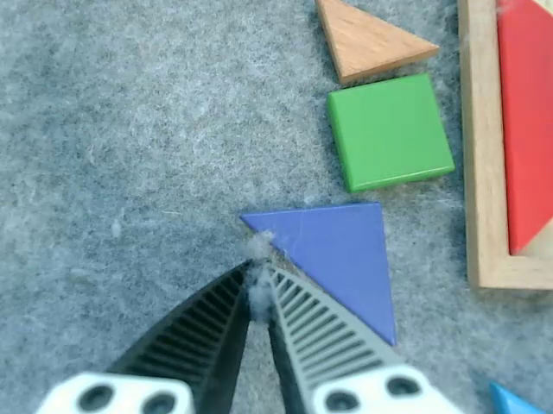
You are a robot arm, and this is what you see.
For this image, determine the depth of the green square. [meters]
0.130 meters
For this image, determine the depth of the dark blue triangle. [meters]
0.126 meters
What's the grasp width for the green square, in meters?
0.035 meters
